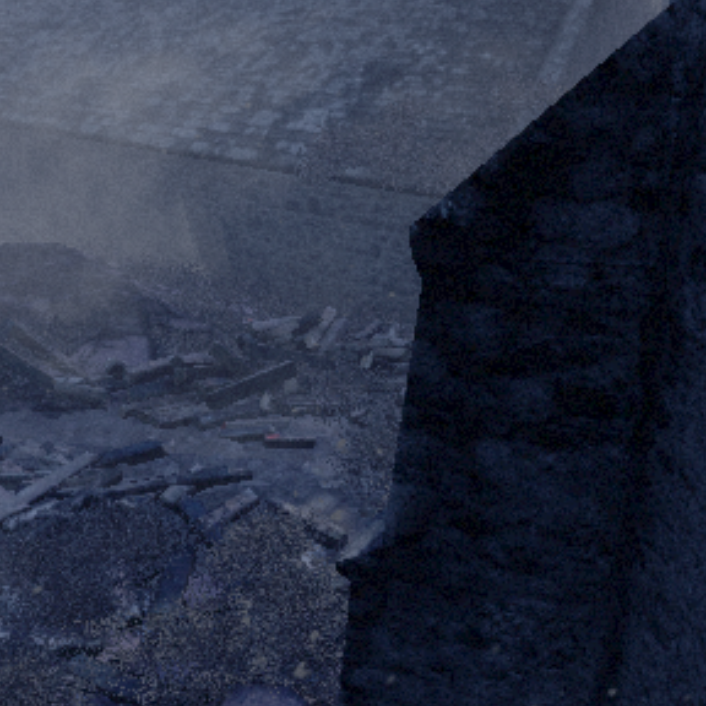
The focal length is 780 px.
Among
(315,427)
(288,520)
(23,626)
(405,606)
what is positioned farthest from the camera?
(315,427)

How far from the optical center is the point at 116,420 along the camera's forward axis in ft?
35.7

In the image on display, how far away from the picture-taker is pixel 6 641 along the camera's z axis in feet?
21.6

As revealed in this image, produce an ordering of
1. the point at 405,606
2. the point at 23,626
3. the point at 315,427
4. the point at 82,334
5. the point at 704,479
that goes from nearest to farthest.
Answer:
1. the point at 704,479
2. the point at 405,606
3. the point at 23,626
4. the point at 315,427
5. the point at 82,334

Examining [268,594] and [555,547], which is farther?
[268,594]

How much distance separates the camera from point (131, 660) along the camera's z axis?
260 inches

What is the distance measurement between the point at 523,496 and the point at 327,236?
477 inches

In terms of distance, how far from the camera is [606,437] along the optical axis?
3.80m

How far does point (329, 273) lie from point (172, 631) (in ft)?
32.9

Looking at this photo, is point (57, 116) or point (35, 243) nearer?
point (35, 243)

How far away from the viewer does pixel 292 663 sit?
263 inches

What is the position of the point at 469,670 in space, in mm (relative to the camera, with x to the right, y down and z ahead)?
(632, 1630, 4417)

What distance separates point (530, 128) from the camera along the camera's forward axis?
11.3 feet

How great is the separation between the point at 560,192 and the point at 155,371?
9136mm

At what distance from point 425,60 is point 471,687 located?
13953 millimetres

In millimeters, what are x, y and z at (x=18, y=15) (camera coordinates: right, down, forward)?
(-10776, -10955, 24713)

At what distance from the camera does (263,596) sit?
7388mm

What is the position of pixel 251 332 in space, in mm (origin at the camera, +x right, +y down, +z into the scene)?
(-1663, -431, 13346)

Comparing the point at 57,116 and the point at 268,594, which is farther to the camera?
the point at 57,116

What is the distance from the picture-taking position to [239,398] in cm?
1122

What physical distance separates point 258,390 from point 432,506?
7443mm

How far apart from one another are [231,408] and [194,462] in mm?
1401

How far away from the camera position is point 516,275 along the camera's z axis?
12.1ft
